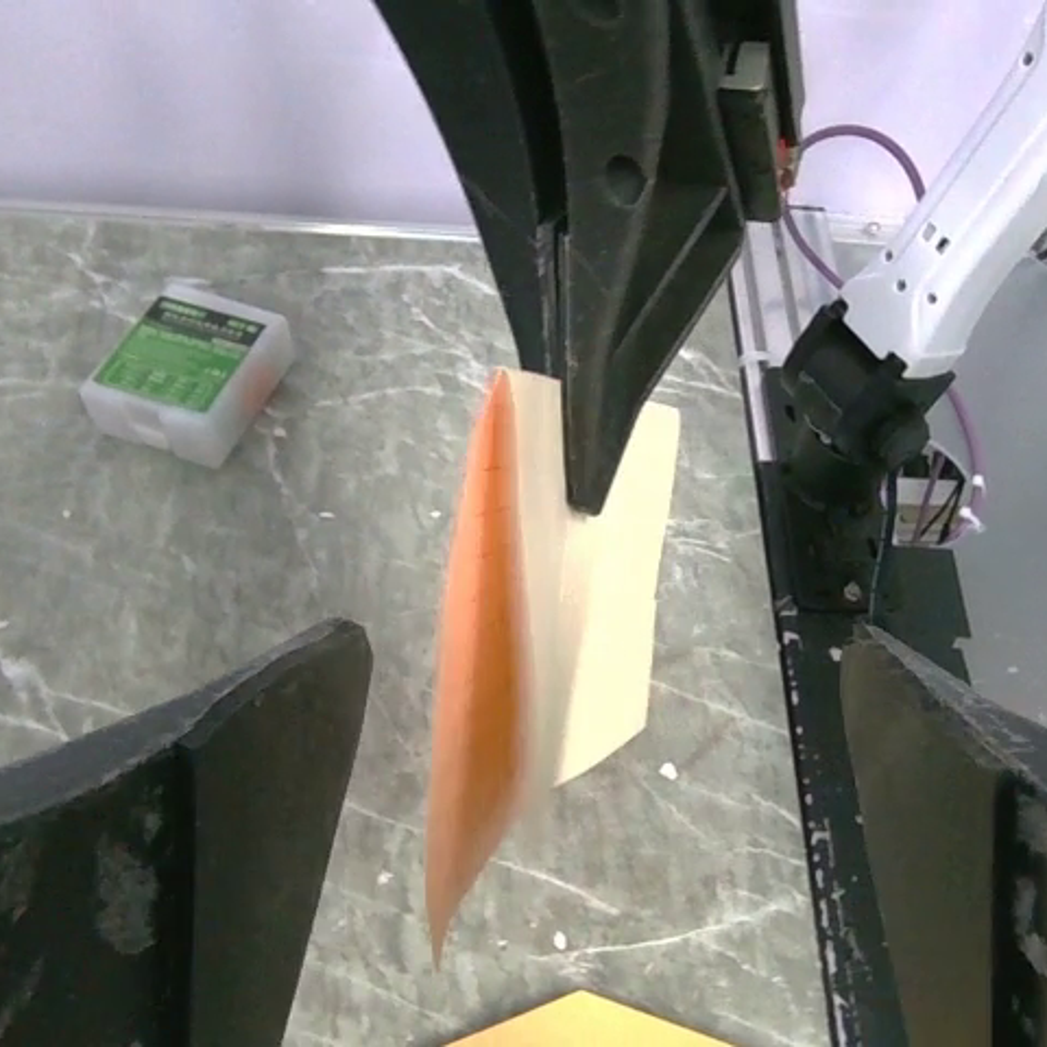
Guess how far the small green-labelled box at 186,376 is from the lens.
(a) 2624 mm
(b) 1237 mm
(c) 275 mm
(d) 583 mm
d
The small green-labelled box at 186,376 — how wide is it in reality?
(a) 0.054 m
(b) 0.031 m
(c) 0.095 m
c
